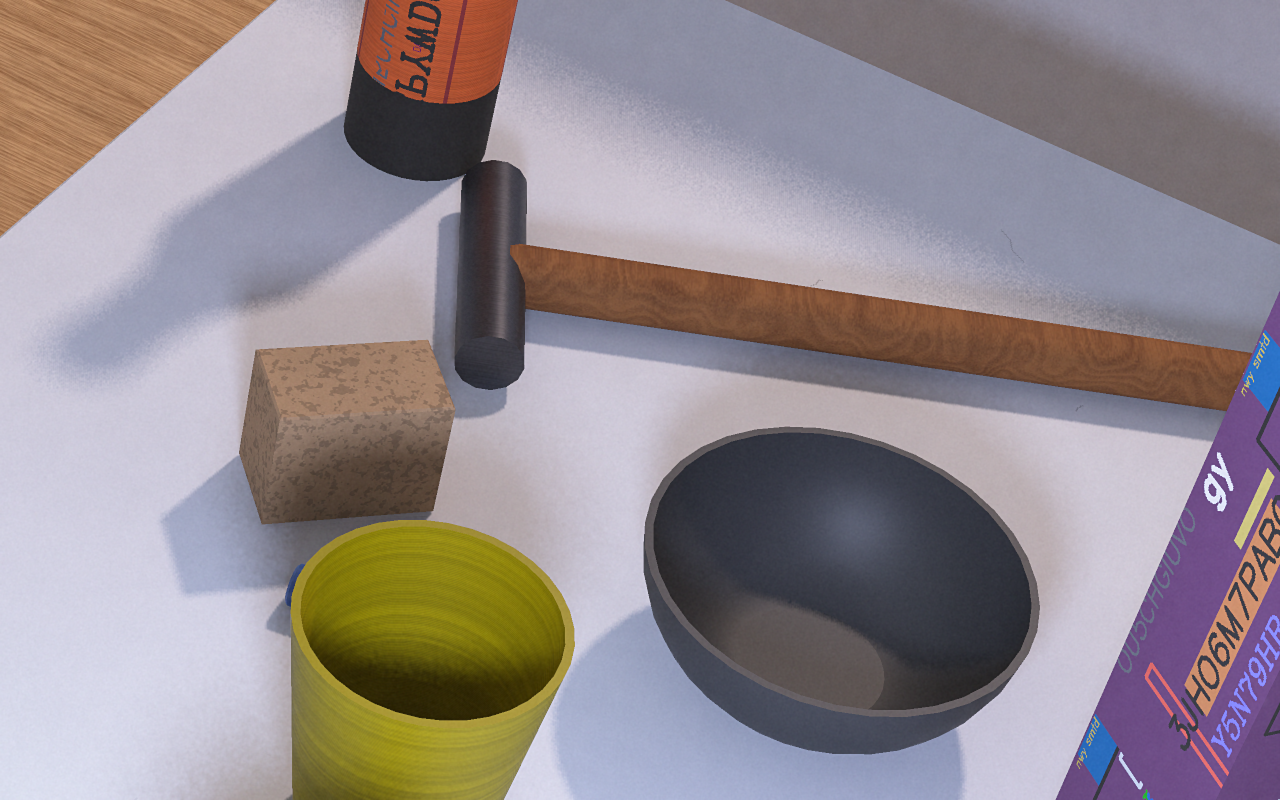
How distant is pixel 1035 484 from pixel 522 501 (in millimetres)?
208

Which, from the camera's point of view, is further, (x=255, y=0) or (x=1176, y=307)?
(x=255, y=0)

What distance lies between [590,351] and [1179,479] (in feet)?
0.78

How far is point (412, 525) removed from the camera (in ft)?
3.19

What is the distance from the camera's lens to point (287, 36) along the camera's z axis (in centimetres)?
132.0

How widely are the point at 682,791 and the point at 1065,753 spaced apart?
0.15 metres

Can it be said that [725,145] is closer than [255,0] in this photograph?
Yes

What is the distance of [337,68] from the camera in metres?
1.31

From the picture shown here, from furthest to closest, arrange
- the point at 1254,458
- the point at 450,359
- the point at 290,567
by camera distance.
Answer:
the point at 450,359, the point at 290,567, the point at 1254,458

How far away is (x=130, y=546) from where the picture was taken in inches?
42.33

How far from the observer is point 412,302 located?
3.954 feet

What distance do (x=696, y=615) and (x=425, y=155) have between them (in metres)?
0.26

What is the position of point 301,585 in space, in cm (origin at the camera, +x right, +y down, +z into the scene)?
(-10.3, 5.7, 94.1)

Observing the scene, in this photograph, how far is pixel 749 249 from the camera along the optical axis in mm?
1275

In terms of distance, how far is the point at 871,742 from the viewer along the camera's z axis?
102.6cm

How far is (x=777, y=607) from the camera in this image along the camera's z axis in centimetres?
111.3

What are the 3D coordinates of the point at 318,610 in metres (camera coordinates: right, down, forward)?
(-0.100, 0.066, 0.962)
